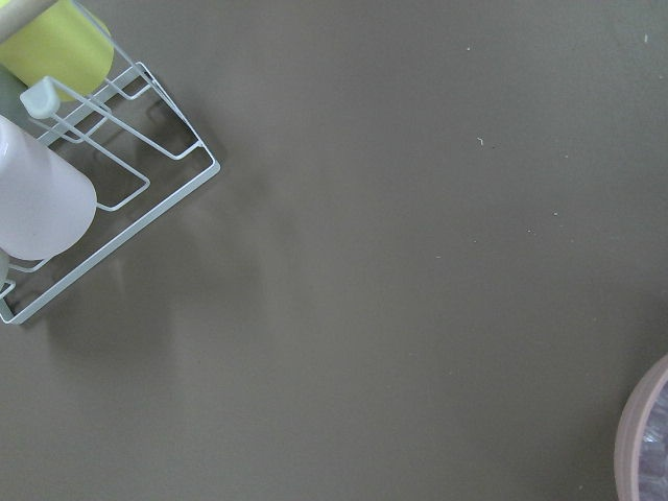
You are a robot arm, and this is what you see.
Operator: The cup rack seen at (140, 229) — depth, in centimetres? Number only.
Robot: 42.4
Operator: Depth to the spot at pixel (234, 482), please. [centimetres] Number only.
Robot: 37.6
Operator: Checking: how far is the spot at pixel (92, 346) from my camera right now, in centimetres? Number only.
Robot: 41.1
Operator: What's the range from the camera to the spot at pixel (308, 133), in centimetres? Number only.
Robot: 42.5
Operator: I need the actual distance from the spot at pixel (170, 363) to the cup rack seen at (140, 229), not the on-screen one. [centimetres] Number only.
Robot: 12.0
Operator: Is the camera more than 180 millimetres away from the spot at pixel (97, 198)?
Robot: yep
